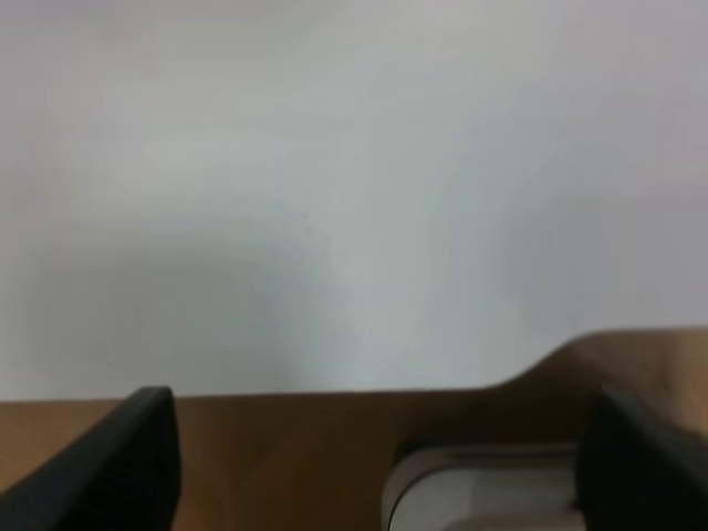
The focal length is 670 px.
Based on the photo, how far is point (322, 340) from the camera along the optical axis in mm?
296

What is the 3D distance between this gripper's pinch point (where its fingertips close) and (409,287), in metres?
0.177

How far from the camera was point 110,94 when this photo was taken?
0.290 meters

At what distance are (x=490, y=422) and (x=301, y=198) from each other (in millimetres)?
143

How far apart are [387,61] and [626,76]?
11.0 cm

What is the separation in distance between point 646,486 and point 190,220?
233mm

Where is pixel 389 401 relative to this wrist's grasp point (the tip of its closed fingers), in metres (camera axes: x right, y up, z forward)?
(0.011, -0.033, 0.201)

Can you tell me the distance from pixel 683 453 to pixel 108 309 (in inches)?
9.83

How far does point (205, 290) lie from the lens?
29.3cm

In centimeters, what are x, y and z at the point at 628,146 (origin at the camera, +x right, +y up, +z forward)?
(12.3, 5.6, 30.9)

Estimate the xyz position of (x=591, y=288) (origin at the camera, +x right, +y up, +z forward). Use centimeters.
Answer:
(10.5, -0.8, 30.6)

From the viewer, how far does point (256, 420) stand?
328 mm

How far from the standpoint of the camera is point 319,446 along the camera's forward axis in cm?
33.3

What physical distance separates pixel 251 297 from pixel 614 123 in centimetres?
18.2

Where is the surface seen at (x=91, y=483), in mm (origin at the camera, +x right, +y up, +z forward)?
(-35, -28, 89)

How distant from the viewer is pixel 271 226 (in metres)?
0.295

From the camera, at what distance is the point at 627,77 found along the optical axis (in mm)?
309

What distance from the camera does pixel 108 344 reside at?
29.2 centimetres

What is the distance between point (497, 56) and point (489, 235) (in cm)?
8.0

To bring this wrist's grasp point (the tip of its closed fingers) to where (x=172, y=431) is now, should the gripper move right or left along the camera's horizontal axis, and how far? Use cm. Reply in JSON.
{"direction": "left", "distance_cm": 3.7}

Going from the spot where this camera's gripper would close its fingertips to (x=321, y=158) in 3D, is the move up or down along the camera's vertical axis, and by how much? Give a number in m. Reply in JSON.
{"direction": "up", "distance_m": 0.079}

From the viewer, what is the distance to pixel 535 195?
30.4 centimetres
